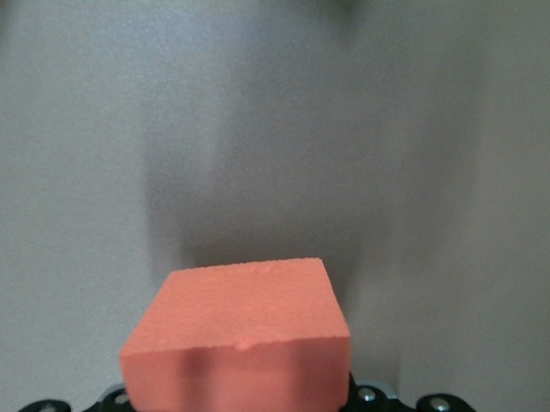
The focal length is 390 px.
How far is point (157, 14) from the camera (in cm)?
15.9
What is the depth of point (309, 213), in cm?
17.6
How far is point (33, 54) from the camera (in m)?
0.157
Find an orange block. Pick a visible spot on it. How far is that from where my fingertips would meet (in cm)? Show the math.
Where the fingertips would meet: pixel (254, 354), depth ≈ 16.4 cm
Orange block: pixel (235, 356), depth ≈ 9.5 cm
Ahead = object depth - fingertip depth = 9.5 - 16.4 = -6.9 cm
Right of the fingertips ≈ 0.0 cm
Down from the fingertips ≈ -2.4 cm
Distance = √(ahead² + right² + down²) = √((-6.9)² + 0.0² + (-2.4)²) = 7.3 cm
